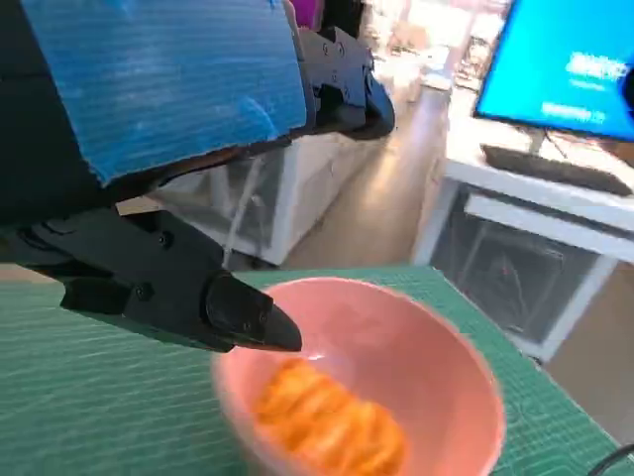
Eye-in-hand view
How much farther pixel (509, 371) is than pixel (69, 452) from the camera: 0.163 m.
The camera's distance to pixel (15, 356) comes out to 0.322 m.
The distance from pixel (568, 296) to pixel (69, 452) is 1.309 m.
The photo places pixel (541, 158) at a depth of 1.172 m.
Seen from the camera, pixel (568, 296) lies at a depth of 1.176 m.
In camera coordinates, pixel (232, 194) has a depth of 1.217 m.
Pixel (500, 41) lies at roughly 0.964 m from the camera.
